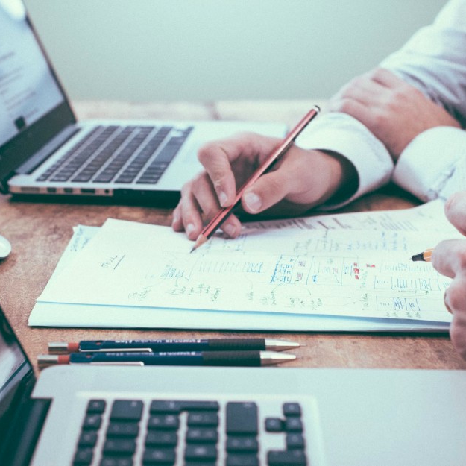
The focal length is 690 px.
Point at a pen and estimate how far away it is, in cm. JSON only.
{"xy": [166, 358], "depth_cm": 39.2}
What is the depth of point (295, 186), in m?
0.561
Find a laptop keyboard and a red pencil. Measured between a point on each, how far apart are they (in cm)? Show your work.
Laptop keyboard: pixel (119, 156), depth ≈ 68.7 cm
Red pencil: pixel (255, 175), depth ≈ 55.2 cm
Gap in the image plane ≈ 12.9 cm
Depth gap = 68.7 - 55.2 = 13.5 cm
Distance = √(gap in the image plane² + depth gap²) = √(12.9² + 13.5²) = 18.7 cm
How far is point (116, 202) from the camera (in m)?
0.624
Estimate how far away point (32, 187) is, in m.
0.624
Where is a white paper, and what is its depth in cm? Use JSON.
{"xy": [259, 274], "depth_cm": 47.6}
